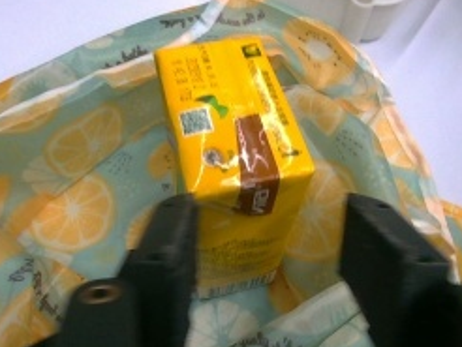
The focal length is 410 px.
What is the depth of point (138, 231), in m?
0.223
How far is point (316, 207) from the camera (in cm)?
18.3
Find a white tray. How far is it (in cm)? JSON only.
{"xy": [355, 0], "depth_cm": 27.3}
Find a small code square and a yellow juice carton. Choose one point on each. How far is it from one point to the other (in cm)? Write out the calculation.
Small code square: at (194, 119), depth ≈ 12.9 cm
Yellow juice carton: at (246, 167), depth ≈ 12.2 cm
Offset across the image ≈ 2.3 cm
Depth offset = 12.9 − 12.2 = 0.7 cm
Total distance = √(offset across the image² + depth offset²) = √(2.3² + 0.7²) = 2.4 cm
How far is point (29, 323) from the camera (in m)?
0.153
